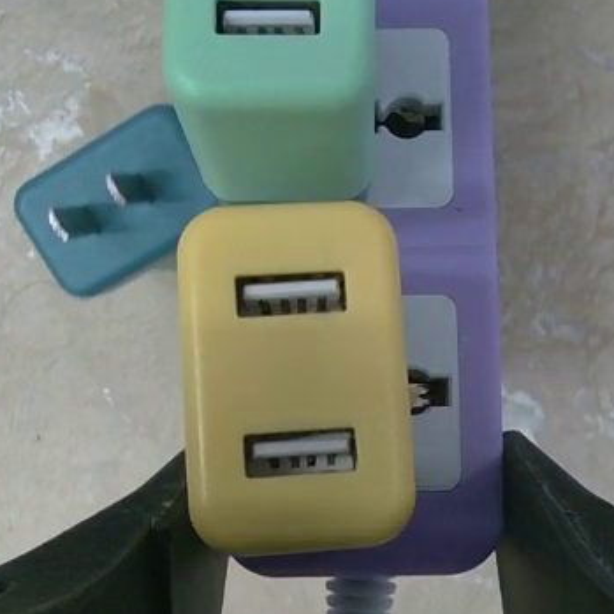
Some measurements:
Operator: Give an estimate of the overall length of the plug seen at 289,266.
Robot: about 4.4 centimetres
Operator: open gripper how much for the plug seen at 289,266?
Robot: about 2.8 centimetres
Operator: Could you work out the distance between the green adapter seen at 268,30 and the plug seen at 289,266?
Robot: about 2.8 centimetres
